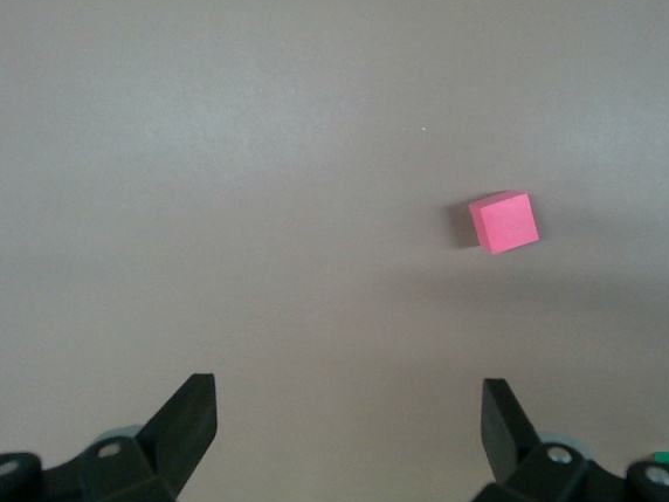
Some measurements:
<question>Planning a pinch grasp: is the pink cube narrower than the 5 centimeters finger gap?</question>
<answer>no</answer>
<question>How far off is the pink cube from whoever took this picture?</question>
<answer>I'd estimate 54.1 centimeters.</answer>
